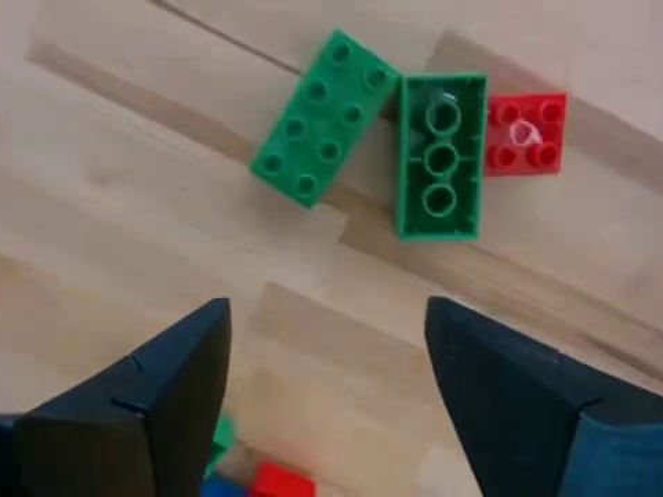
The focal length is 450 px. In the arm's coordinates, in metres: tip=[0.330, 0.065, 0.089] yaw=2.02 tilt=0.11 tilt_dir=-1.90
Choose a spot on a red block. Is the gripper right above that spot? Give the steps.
Red block: at (526, 131)
Where the gripper would land: (339, 226)
Gap right in the image ≈ 0.070 m
Gap up in the image ≈ 0.043 m
Image right, in the arm's axes = (cos(yaw), sin(yaw)) = (cos(2.02), sin(2.02)) = (-0.434, 0.901)
Image up, in the arm's axes = (-sin(yaw), cos(yaw)) = (-0.901, -0.434)
Move = gap right * image right + gap up * image up = 0.070 * (-0.434, 0.901) + 0.043 * (-0.901, -0.434) = (-0.069, 0.044) m
New position = tip + move = (0.330, 0.065) + (-0.069, 0.044) = (0.261, 0.109) m
Length of the move = sqrt((-0.069)^2 + 0.044^2) = 0.082 m
Lined up (within 0.02 m)? 0.082 >= 0.02, so no
